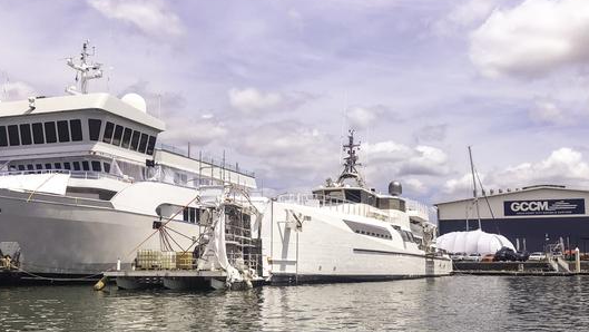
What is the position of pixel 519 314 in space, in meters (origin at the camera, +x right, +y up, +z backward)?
(10.14, -6.70, -29.59)

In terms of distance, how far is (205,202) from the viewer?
141ft

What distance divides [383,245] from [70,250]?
25142 mm

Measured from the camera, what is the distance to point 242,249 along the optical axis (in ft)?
140

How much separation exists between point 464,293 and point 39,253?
87.7 feet

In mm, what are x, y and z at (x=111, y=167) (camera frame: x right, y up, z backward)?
(-12889, -116, -46387)

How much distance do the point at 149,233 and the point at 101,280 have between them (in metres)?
5.93

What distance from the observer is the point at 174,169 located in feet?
183

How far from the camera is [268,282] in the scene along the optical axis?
139 ft

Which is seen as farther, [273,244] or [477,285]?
[477,285]

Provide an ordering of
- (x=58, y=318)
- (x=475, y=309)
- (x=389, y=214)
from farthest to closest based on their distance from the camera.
1. (x=389, y=214)
2. (x=475, y=309)
3. (x=58, y=318)

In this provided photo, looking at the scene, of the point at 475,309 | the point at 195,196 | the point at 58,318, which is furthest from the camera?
the point at 195,196

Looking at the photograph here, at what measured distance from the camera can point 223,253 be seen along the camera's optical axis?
129ft

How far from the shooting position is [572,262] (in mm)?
78403

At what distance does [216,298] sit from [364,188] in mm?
25089

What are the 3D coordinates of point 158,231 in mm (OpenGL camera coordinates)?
(-8985, -4306, -43536)

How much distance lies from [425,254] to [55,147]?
37.2 meters

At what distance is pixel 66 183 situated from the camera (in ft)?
134

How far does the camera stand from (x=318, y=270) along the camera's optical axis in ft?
148

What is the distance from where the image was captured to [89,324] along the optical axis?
23512 millimetres

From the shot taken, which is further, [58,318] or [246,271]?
[246,271]

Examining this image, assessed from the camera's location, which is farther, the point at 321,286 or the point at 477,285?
the point at 477,285

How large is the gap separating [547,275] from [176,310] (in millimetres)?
56763
